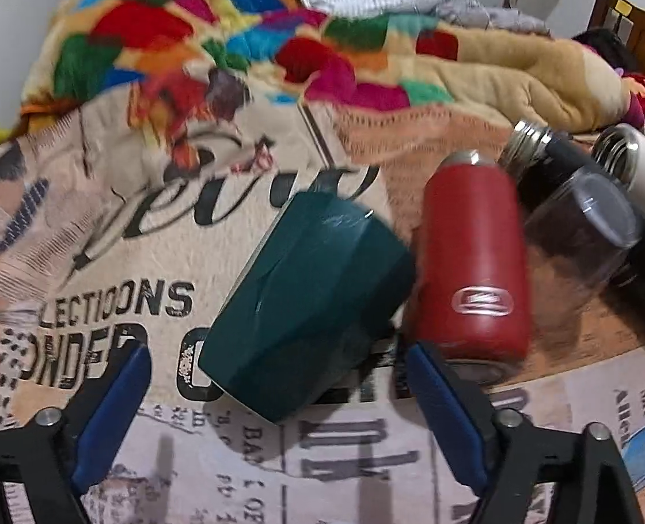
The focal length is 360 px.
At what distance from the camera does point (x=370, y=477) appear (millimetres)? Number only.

147

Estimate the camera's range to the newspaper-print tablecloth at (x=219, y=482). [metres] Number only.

0.140

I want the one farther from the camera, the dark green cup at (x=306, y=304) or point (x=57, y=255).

point (x=57, y=255)

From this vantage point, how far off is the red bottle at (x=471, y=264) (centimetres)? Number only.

14.5

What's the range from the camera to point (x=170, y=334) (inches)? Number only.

7.0

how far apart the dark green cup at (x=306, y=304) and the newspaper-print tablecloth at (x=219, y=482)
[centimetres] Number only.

10.0

